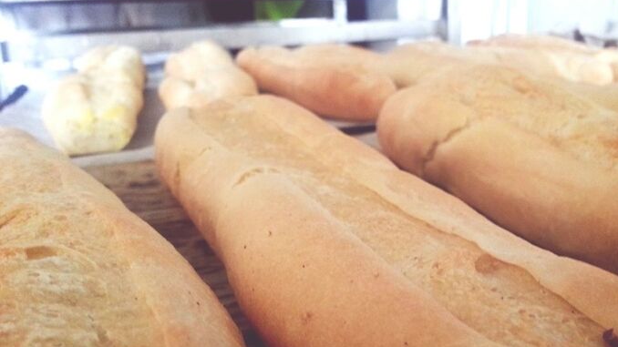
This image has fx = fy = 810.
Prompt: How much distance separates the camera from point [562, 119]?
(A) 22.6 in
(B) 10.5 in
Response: (A) 22.6 in

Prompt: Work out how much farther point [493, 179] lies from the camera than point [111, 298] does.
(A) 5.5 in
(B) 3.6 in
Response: (A) 5.5 in

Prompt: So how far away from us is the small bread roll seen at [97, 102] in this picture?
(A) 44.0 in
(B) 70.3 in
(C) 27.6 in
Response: (C) 27.6 in

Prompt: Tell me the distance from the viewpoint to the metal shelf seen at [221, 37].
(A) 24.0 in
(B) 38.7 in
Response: (B) 38.7 in

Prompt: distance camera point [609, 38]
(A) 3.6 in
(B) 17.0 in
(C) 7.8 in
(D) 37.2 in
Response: (D) 37.2 in

